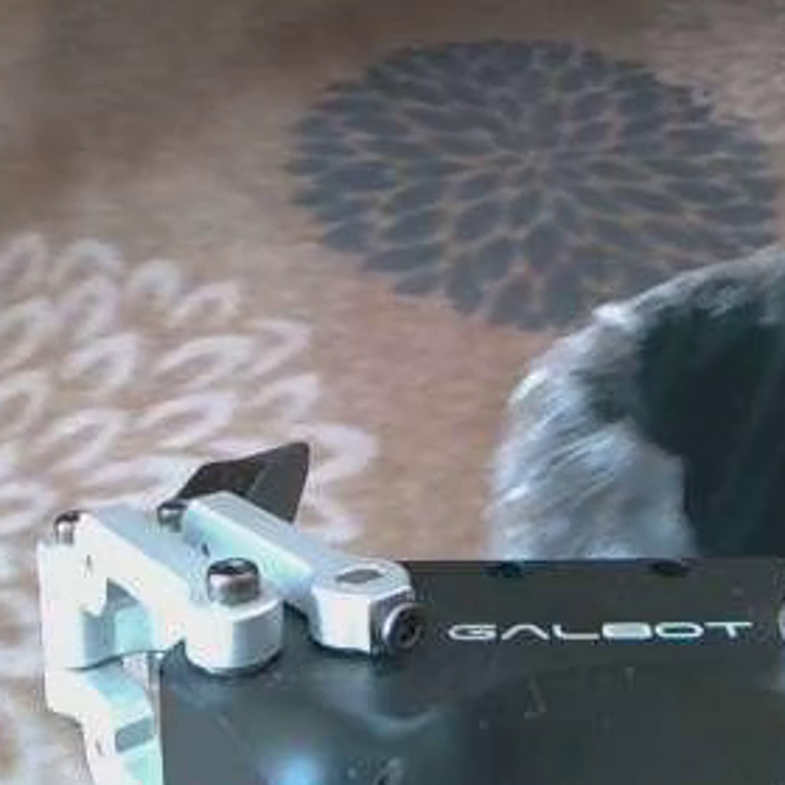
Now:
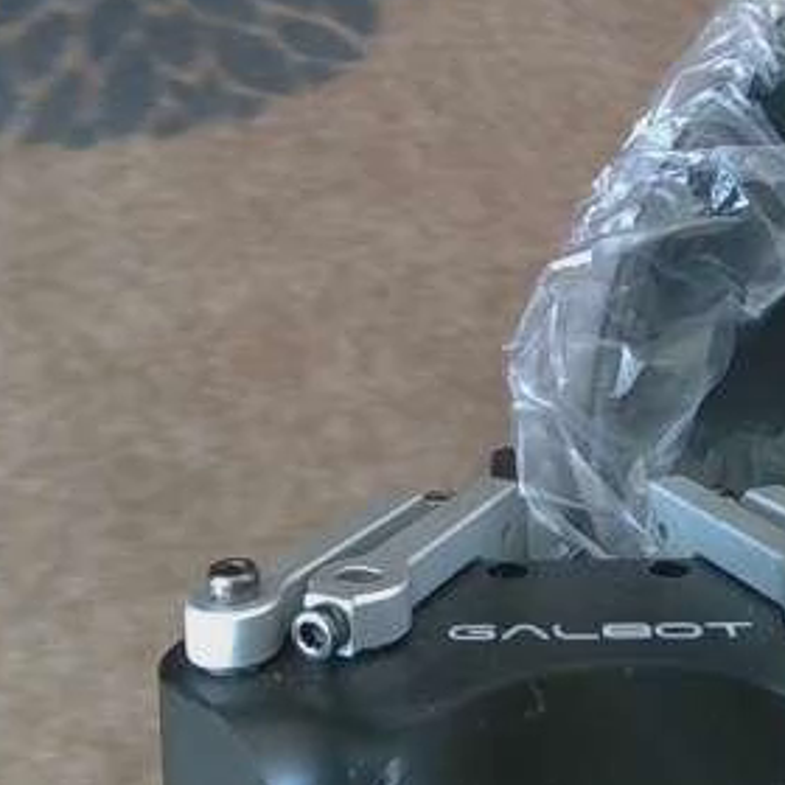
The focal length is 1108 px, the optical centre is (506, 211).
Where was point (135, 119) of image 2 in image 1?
[570, 315]
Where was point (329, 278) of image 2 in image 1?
hidden
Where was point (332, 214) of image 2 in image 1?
hidden
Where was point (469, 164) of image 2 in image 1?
out of view
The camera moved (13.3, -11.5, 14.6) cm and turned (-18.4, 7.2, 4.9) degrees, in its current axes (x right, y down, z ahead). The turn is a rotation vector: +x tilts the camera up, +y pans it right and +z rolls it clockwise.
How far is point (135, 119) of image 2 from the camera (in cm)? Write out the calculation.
In image 1: (570, 315)
Lens distortion: small
Without the rotation = (570, 315) rotated by (18.4, -7.2, -4.9) degrees = (423, -46)
Parallax in x = 423 - 135 = 288 px
Pixels from centre = 423 - 506 = -83 px
Depth = (focal length * move right - pixels from centre * move ahead) / parallax = (1108 * 13.3 - (-83) * 14.6) / 288 = (14736.4 - (-1211.8)) / 288 = 15948.2 / 288 = 55.4 cm
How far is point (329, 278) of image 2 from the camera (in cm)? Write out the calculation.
In image 1: hidden, so can't triangulate
Depth by eye ≈ 51.6 cm
